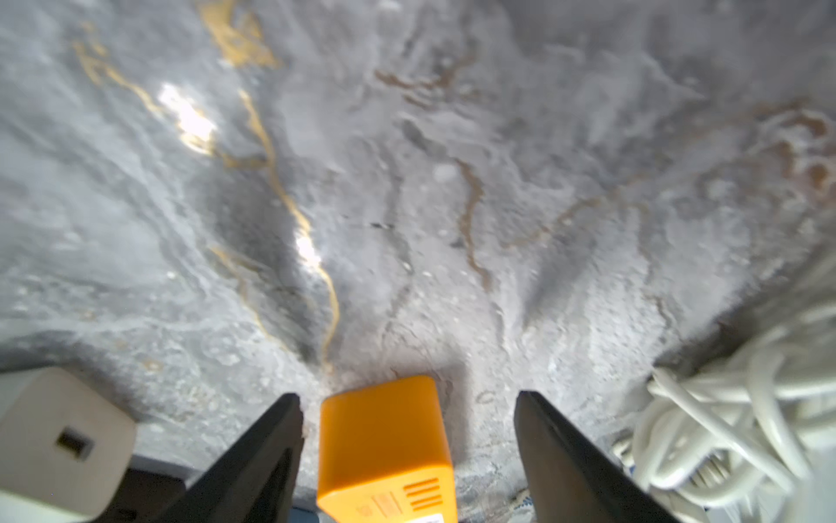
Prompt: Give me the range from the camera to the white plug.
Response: 0.083 metres

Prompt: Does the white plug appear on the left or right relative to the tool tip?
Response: Left

